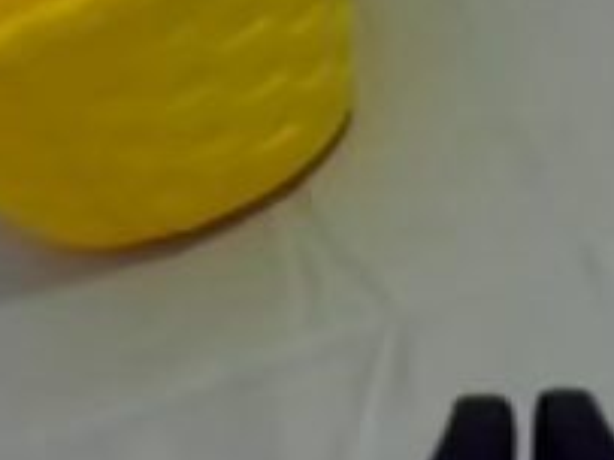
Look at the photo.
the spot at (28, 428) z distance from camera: 41.8 cm
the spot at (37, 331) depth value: 45.0 cm
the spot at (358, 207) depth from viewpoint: 42.6 cm
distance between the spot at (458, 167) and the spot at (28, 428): 18.3 cm
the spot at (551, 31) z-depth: 44.6 cm
